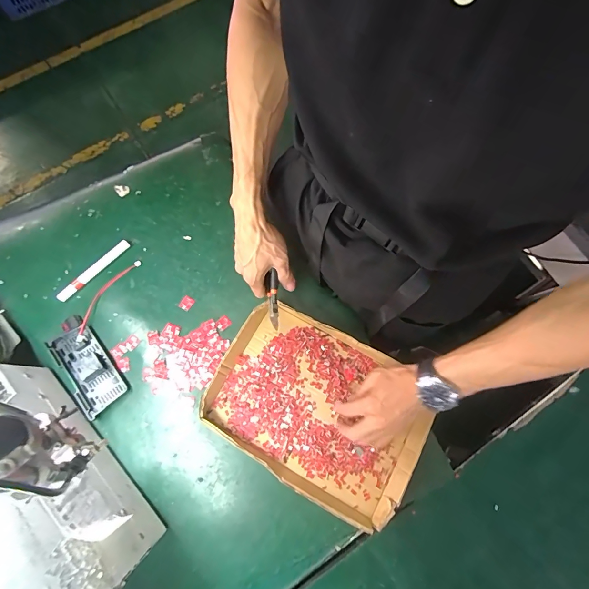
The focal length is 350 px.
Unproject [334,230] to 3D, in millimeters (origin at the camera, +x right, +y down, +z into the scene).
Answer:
(46, -74, 409)

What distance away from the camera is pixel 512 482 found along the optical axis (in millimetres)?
559

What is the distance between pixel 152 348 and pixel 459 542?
0.57 m

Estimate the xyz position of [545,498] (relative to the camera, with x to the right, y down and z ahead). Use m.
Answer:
(0.393, 0.319, 0.552)

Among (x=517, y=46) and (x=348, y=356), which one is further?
(x=348, y=356)

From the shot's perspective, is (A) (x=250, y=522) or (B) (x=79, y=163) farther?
(B) (x=79, y=163)

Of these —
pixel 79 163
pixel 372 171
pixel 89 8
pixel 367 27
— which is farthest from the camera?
pixel 89 8

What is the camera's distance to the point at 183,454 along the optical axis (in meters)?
0.56

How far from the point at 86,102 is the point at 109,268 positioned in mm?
1375

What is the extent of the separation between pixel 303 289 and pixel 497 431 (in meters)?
0.40

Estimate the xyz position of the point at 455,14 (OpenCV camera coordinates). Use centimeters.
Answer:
(7.8, -13.6, 17.2)

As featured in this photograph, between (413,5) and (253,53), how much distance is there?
0.919ft

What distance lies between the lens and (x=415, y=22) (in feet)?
0.61

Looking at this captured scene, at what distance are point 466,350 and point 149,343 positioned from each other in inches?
19.06

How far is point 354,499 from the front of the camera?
542mm

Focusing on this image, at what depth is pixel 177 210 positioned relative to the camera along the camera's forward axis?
2.211ft

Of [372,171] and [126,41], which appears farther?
[126,41]

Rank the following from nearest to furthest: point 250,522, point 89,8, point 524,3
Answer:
point 524,3 < point 250,522 < point 89,8

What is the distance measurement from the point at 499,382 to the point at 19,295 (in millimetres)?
746

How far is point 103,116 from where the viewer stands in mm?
1562

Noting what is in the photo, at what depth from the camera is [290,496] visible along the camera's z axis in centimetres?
53.6

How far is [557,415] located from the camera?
587 millimetres

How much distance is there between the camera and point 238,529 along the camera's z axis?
1.755 feet
